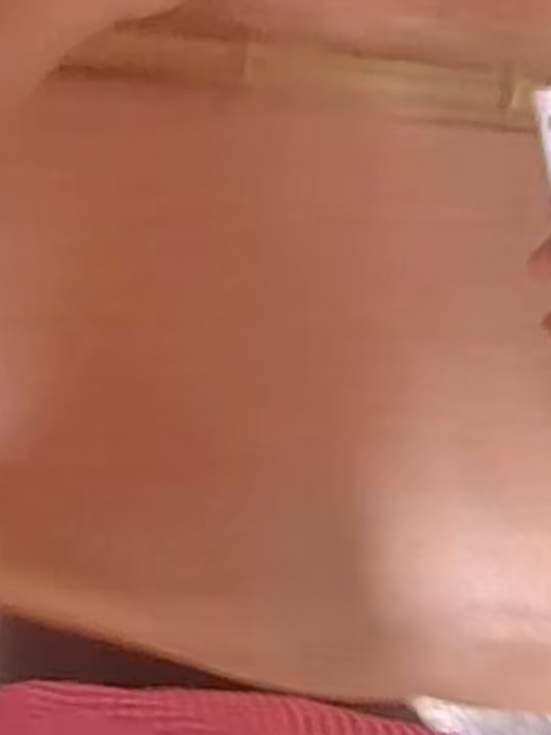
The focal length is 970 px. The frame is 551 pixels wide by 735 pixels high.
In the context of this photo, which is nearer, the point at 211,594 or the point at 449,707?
the point at 211,594

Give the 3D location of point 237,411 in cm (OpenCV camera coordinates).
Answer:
(-1.9, 2.2, 48.5)

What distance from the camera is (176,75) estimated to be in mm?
464

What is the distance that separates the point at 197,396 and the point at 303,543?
9.4 cm

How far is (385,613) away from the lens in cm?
50.4

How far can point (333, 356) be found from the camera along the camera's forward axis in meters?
0.492

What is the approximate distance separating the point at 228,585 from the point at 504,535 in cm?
15.3

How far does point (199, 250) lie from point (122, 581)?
0.555 feet

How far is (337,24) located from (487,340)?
168mm

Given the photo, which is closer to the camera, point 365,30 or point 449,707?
point 365,30

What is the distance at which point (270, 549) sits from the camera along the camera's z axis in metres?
0.488

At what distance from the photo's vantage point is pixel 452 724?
540mm

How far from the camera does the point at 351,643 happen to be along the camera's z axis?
497 millimetres

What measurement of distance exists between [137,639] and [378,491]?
14.7 centimetres

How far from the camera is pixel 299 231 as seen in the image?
48.4 centimetres

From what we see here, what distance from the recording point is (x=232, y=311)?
1.582ft

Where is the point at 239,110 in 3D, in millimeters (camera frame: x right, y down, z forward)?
(-17, -119, 474)

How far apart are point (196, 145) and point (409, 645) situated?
0.279 m

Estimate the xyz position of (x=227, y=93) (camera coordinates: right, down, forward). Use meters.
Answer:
(-0.023, -0.126, 0.472)

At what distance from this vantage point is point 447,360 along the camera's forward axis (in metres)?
0.498
